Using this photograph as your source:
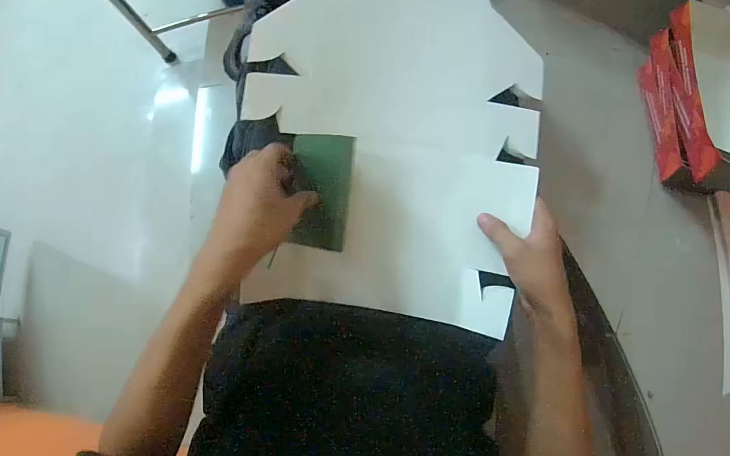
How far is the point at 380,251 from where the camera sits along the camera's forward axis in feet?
1.366

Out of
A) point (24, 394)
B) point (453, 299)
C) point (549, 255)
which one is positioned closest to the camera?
point (549, 255)

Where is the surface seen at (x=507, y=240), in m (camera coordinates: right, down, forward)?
(0.126, 0.010, 0.352)

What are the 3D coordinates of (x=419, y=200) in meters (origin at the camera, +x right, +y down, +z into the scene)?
(0.054, -0.027, 0.409)

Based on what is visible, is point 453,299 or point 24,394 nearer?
point 453,299

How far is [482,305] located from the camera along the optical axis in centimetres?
39.2

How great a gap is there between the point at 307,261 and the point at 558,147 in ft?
1.158

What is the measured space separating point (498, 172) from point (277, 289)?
0.831 ft

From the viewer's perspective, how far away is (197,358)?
0.302 m

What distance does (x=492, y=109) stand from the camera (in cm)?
39.3

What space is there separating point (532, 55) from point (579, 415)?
1.185 feet

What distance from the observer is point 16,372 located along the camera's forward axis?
41.26 inches

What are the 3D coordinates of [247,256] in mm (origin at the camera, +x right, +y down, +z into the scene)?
(-87, 21, 298)

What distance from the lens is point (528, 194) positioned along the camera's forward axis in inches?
14.92

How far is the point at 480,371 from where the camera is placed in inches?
16.48

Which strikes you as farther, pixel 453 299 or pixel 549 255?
pixel 453 299

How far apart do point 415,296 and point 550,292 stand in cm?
13.7

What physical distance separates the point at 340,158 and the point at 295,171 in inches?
1.87

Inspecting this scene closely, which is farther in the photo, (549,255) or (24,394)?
(24,394)

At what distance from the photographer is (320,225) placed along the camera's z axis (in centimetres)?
39.0

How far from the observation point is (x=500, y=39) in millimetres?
382

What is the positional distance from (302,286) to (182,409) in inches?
6.89

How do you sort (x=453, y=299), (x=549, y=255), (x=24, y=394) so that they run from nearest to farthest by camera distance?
(x=549, y=255) < (x=453, y=299) < (x=24, y=394)
